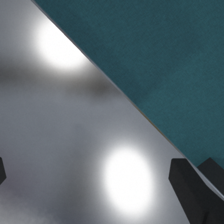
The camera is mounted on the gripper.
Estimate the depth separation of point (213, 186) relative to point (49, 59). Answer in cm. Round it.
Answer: 7 cm
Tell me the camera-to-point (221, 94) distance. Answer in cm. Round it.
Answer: 110 cm
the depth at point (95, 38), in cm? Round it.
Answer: 95 cm
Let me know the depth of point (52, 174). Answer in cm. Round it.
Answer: 22 cm
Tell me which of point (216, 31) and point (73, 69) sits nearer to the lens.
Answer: point (73, 69)
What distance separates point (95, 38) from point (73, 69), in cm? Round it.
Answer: 87 cm
